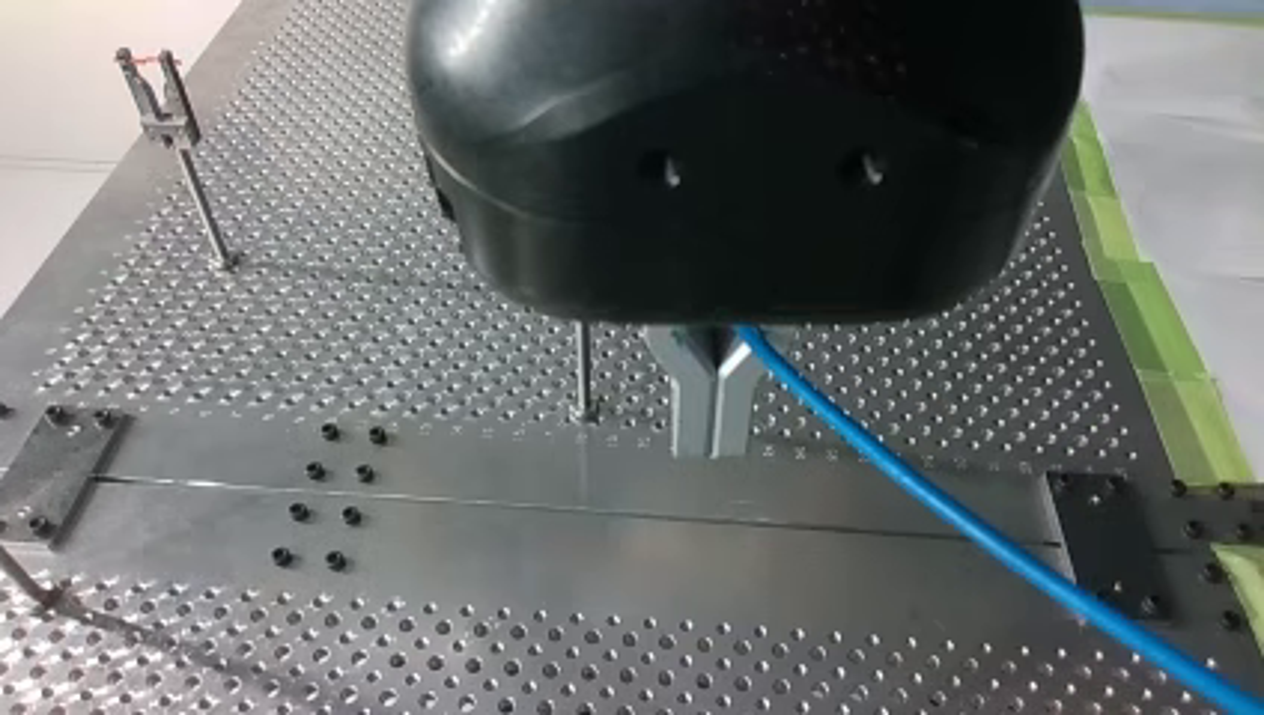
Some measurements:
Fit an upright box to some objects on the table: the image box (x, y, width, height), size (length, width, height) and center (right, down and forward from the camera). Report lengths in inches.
1. thin metal post: [572, 322, 24, 101]; [1.2, 0.5, 2.1]; [-1.1, 0.5, 22.8] in

